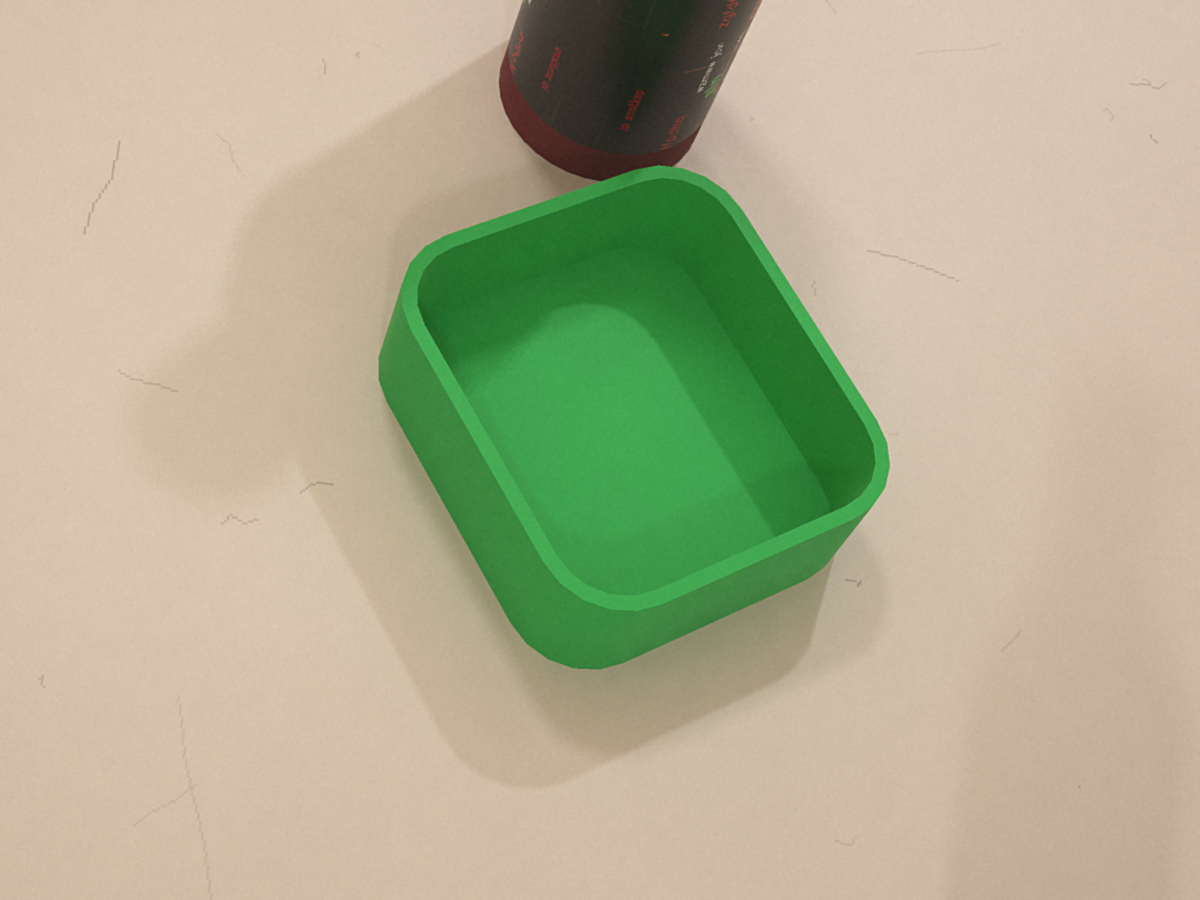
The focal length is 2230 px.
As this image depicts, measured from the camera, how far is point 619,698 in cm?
59.8

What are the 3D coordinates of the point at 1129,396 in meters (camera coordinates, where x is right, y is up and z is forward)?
(0.163, 0.016, 0.687)

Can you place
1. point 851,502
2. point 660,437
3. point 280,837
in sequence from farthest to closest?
point 660,437 > point 851,502 > point 280,837

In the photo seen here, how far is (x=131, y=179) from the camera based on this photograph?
636mm

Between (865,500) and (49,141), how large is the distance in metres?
0.252

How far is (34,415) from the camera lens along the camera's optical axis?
0.594 meters

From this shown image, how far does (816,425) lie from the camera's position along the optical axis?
63.2 centimetres

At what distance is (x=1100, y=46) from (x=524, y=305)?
0.784 ft

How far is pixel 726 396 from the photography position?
647 millimetres

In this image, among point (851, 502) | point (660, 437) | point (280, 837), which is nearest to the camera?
point (280, 837)

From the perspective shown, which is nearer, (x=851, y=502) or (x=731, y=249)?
(x=851, y=502)

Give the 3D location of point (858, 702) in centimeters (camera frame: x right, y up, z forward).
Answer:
(7.1, -7.0, 61.5)

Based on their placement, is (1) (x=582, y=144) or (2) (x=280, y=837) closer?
(2) (x=280, y=837)

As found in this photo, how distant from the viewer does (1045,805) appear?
614 mm

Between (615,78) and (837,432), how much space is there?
11.8cm

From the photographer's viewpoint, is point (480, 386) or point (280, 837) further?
point (480, 386)

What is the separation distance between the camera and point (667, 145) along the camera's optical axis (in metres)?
0.667

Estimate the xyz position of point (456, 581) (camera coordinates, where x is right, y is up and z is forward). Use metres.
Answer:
(-0.039, -0.035, 0.602)

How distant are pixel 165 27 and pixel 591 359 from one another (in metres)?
0.162

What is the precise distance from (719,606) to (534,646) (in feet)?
0.168

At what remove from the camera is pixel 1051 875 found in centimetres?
60.5

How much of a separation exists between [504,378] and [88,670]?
14.4 centimetres

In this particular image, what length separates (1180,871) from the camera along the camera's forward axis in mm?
615
